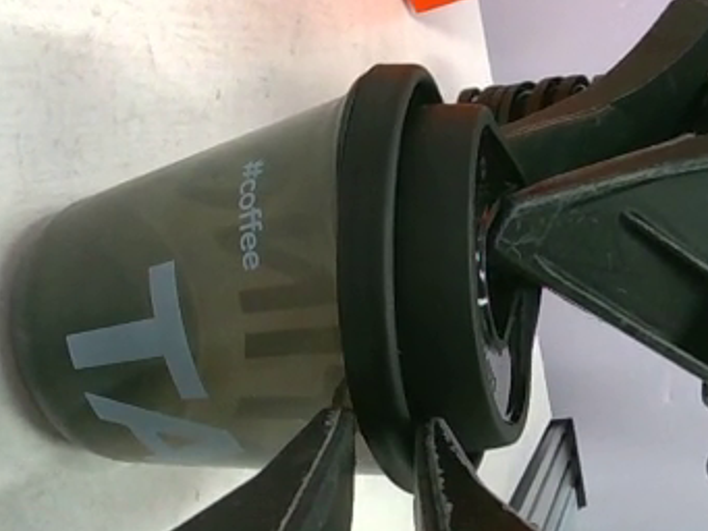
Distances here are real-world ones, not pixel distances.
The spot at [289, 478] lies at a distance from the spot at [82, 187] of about 140 millimetres.
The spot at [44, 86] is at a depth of 215 millimetres.
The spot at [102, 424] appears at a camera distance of 178 millimetres.
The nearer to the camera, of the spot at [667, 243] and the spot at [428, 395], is the spot at [428, 395].
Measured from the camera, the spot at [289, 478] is 106 millimetres away.
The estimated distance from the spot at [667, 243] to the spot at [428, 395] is 86 millimetres.
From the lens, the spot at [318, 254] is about 143 millimetres away.
